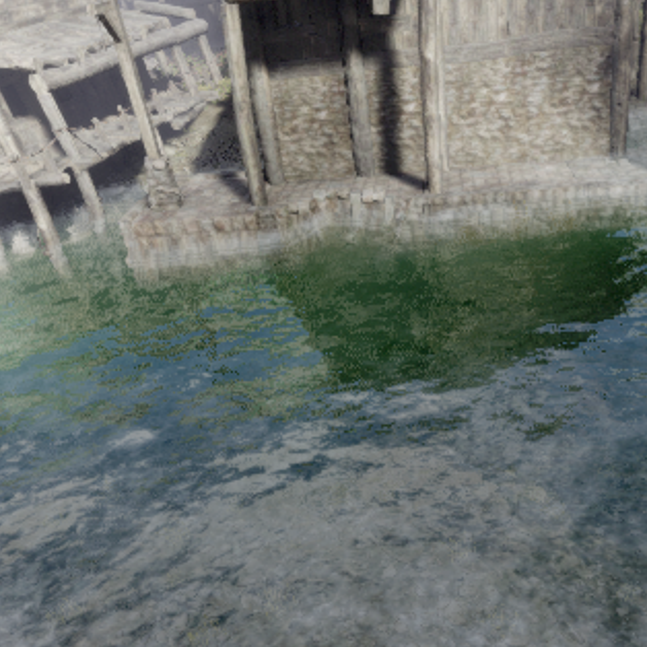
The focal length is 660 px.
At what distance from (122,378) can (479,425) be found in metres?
7.88

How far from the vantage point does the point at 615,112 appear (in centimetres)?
1847

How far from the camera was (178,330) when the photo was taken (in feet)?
53.2

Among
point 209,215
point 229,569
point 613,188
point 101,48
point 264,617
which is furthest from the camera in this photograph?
point 101,48

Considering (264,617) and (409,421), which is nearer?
(264,617)

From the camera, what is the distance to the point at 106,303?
18.5m

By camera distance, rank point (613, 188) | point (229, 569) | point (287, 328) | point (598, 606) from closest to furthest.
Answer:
point (598, 606) → point (229, 569) → point (287, 328) → point (613, 188)

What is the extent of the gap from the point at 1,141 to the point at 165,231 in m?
7.53

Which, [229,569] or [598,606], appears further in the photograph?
[229,569]

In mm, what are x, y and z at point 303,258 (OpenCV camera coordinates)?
(-438, -1587, 18549)

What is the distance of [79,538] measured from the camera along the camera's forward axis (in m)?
9.68

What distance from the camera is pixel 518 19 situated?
59.2 ft

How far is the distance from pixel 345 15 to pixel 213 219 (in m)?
6.02

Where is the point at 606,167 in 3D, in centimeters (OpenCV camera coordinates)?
(765, -406, 1805)

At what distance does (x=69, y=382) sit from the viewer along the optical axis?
1482 cm

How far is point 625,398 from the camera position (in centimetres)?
1039

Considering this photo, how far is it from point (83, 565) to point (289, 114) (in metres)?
14.3

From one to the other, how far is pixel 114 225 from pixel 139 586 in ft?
56.0

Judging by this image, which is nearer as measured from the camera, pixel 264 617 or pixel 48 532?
pixel 264 617

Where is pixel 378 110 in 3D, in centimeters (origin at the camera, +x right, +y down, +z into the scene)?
(161, -561, 1943)

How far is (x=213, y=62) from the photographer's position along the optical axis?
3160 cm

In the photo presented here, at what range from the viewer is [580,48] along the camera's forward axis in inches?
712

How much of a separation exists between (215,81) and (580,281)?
22.1 meters
